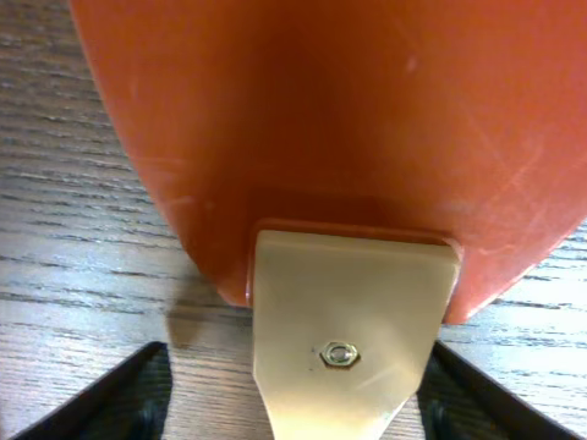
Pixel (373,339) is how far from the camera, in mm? 70 millimeters.
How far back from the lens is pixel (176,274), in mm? 88 millimeters.
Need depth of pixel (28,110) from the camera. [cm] 7.3 centimeters.
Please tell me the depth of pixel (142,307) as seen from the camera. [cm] 9.3 centimeters.
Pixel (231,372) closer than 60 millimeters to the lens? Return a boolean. False
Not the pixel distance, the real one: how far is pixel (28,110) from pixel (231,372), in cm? 7.3 centimeters.
